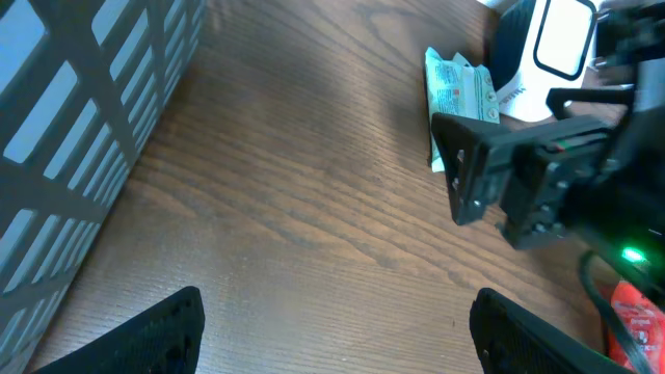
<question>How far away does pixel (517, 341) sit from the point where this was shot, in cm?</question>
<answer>about 7.3 centimeters</answer>
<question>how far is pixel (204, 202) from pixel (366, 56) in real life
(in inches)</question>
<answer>about 8.5 inches</answer>
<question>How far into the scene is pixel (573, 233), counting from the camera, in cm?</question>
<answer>about 18.6 centimeters</answer>
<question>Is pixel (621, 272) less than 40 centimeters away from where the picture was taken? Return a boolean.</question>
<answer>true</answer>
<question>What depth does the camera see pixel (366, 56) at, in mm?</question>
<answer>about 348 millimeters</answer>
